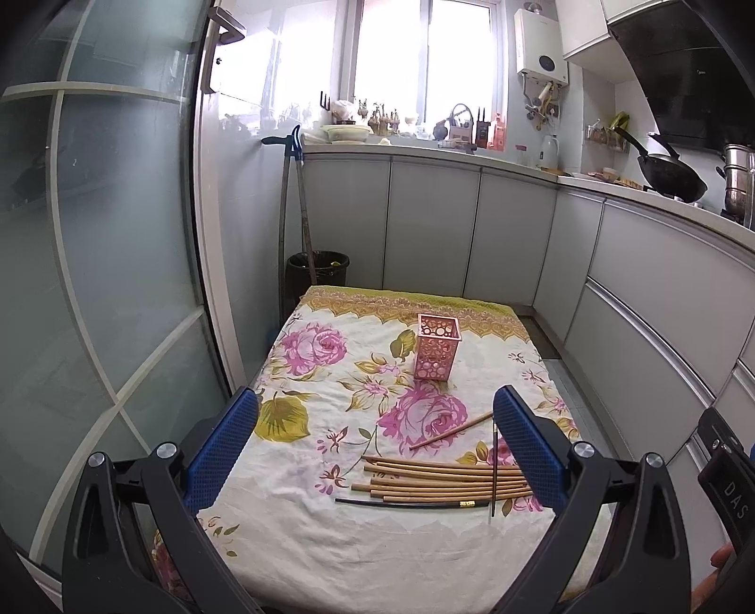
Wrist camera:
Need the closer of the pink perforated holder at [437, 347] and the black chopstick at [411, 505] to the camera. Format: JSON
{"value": "black chopstick"}
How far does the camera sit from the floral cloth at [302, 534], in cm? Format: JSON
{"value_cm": 25.6}
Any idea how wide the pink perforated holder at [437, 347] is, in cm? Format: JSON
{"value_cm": 7.2}
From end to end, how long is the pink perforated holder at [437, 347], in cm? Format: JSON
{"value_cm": 12.7}
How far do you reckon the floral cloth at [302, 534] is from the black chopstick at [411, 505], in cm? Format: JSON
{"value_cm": 14.0}
